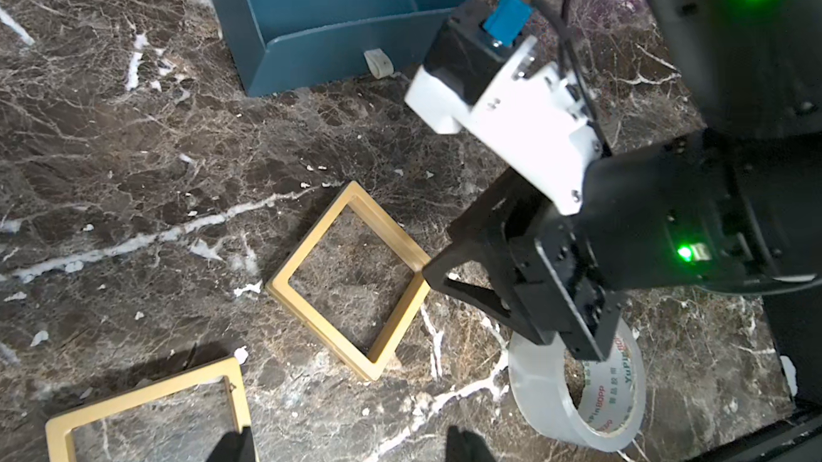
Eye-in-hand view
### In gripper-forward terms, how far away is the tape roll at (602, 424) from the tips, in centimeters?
About 15.3 cm along the axis.

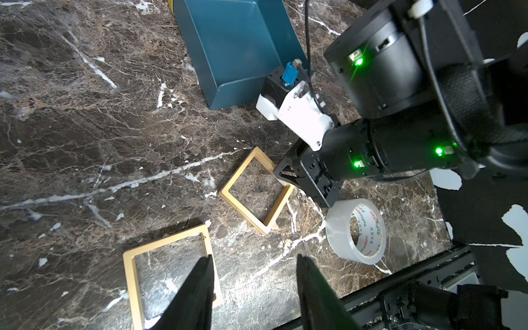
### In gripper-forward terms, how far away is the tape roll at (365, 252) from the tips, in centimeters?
About 15.4 cm along the axis.

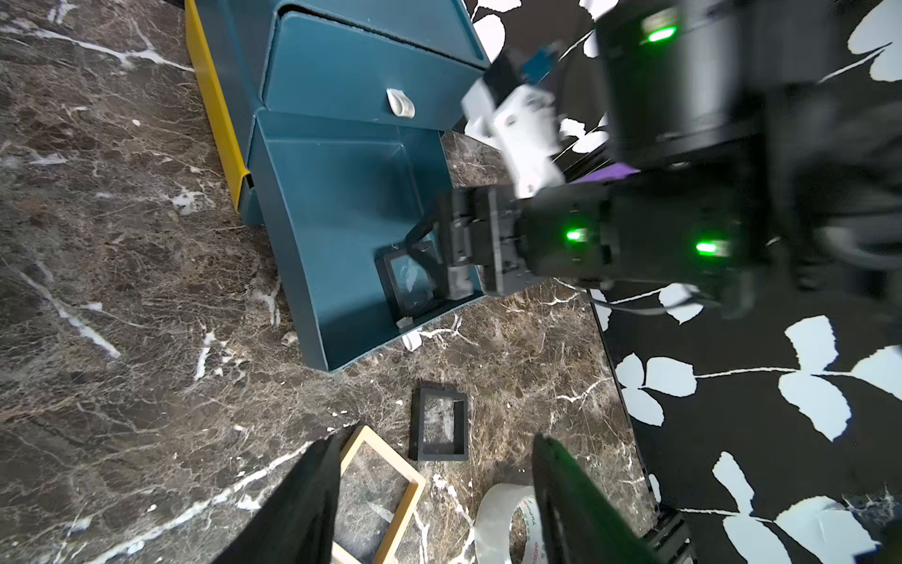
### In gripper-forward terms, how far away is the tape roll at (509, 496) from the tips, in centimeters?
About 15.6 cm along the axis.

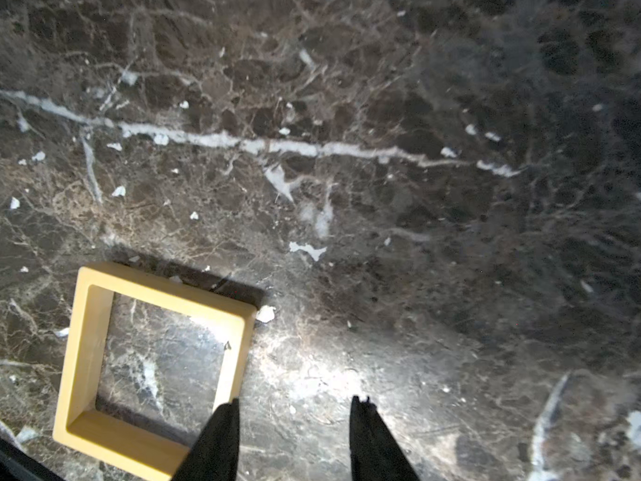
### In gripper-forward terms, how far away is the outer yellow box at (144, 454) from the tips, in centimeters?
About 3.5 cm along the axis.

